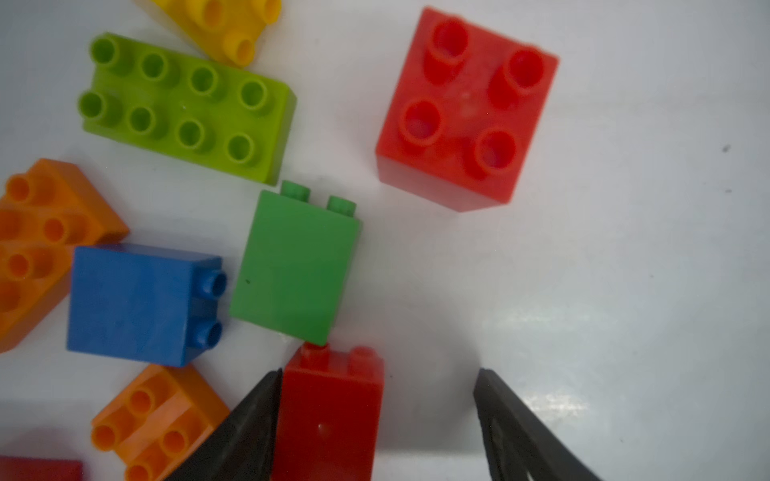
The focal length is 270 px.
For this frame, decide whether the end effector is aligned with the green brick near (296, 265) to within 0.02 metres. Reply YES or NO. -> NO
Estimate the camera's range to the red square brick near (463, 113). Measure in m. -> ~0.058 metres
Determine if the end effector, advanced 0.02 metres along its pointing direction, would still be short of the lime long brick near (188, 109). Reply YES or NO. -> YES
Say whether the blue brick near (133, 304) is less than 0.03 metres from the pincer tips. Reply YES or NO. -> NO
